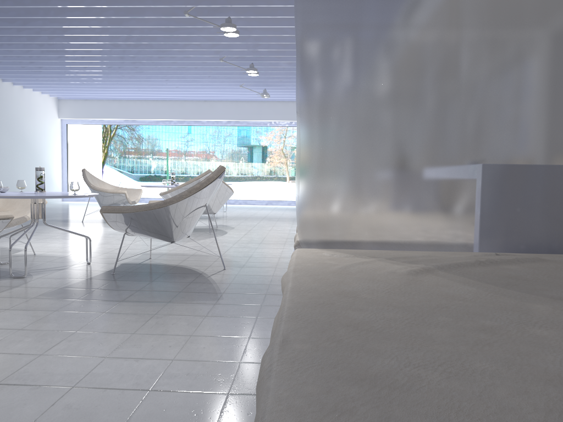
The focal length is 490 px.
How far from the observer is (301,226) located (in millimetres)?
2044

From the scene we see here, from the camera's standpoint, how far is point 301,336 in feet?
2.81

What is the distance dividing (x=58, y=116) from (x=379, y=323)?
12.3 m

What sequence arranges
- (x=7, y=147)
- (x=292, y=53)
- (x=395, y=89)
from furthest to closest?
(x=7, y=147)
(x=292, y=53)
(x=395, y=89)

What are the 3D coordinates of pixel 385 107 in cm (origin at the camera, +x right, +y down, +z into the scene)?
(43, -42, 201)

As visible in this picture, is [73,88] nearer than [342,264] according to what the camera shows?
No

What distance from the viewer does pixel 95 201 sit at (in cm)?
1193

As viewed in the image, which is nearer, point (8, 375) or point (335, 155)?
point (8, 375)

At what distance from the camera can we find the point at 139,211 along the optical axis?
315 centimetres

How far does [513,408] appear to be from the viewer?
0.58 metres

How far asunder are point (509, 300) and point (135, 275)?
104 inches

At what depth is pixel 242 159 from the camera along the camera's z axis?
1330 centimetres

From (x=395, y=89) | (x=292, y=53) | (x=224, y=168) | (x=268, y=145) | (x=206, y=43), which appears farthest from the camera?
(x=268, y=145)

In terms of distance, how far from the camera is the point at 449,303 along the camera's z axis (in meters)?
1.10

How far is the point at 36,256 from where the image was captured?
13.1 ft

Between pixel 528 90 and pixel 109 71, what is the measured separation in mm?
8135

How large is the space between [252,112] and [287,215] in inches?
147

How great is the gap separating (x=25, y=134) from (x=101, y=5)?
6313 mm

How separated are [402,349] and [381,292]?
0.40 metres

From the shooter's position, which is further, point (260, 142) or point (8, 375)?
point (260, 142)

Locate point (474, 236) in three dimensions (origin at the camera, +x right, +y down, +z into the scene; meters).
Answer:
(0.80, 0.11, 2.01)

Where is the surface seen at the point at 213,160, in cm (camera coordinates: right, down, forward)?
(-187, -138, 1335)

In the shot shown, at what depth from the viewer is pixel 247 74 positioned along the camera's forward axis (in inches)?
338
